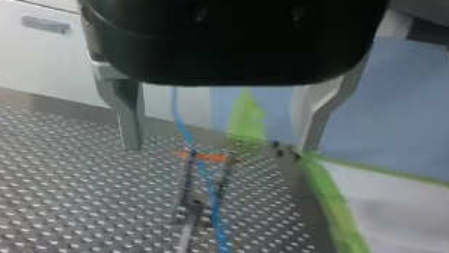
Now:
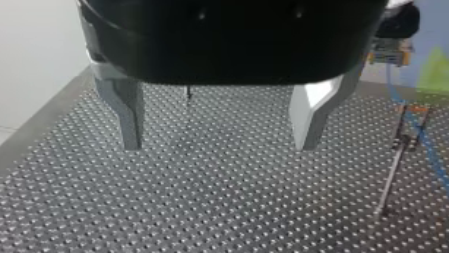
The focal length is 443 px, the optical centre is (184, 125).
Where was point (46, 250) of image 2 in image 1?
out of view
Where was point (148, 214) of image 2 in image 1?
out of view
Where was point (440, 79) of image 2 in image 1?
[252, 124]
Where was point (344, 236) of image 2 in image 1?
out of view
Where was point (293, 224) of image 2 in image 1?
out of view
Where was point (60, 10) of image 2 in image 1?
out of view
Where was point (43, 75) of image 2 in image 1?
out of view
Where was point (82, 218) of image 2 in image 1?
out of view
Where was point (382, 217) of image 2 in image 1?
out of view
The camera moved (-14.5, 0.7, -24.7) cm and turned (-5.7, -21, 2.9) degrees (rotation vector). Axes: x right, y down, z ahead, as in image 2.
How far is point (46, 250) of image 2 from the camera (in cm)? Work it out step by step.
In image 1: out of view, so can't triangulate
Depth by eye ≈ 55.1 cm
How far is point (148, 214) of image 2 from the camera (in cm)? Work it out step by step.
In image 1: out of view, so can't triangulate
Depth by eye ≈ 60.5 cm
